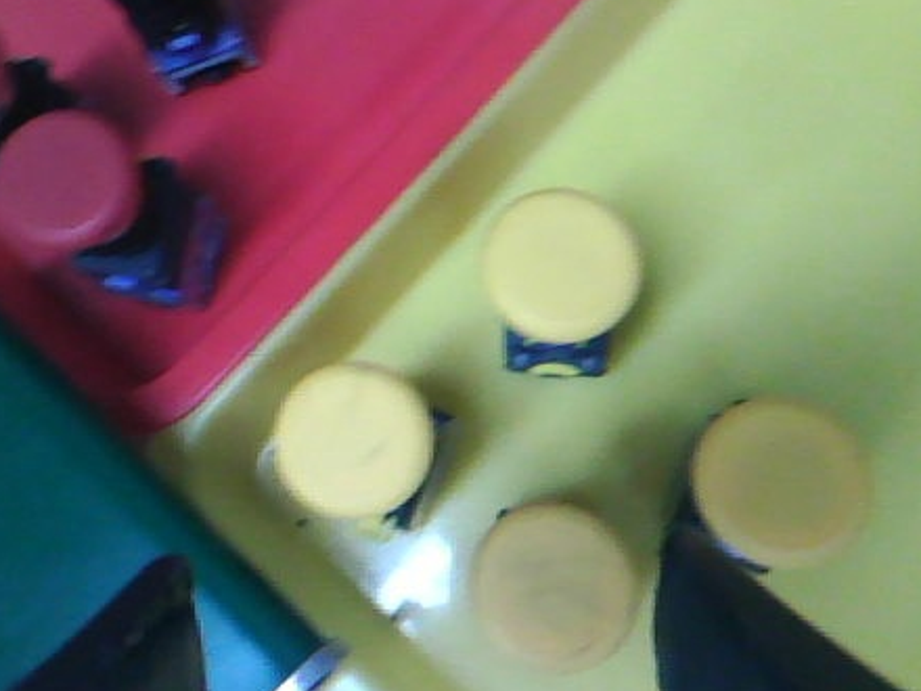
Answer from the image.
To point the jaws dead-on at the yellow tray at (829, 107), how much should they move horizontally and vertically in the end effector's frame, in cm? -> right by 12.4 / up by 2.7
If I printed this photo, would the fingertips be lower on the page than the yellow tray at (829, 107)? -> yes
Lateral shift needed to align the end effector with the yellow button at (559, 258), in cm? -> right by 3.0
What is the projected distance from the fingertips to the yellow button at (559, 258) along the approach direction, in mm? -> 140
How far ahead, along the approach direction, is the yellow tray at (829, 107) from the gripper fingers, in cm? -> 23.1
